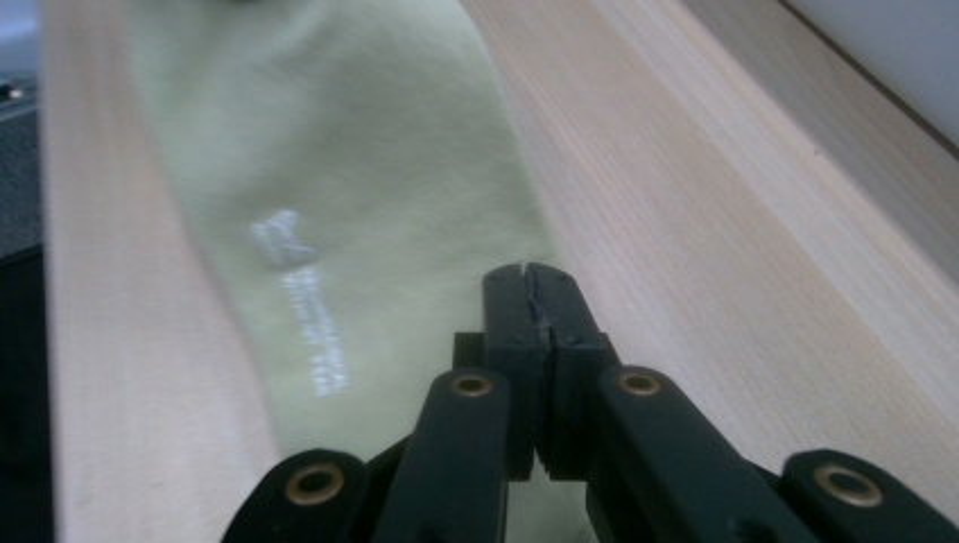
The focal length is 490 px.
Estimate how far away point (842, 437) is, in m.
0.110
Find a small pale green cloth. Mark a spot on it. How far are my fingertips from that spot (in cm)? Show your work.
Where the fingertips would meet: pixel (517, 300), depth ≈ 11.2 cm
Small pale green cloth: pixel (329, 118), depth ≈ 14.3 cm
Forward = object depth - fingertip depth = 14.3 - 11.2 = 3.1 cm
Right of the fingertips ≈ -5.2 cm
Down from the fingertips ≈ -5.1 cm
Total distance = √(forward² + right² + down²) = √(3.1² + (-5.2)² + (-5.1)²) = 7.9 cm
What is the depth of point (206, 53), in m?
0.164
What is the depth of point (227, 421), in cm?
11.6
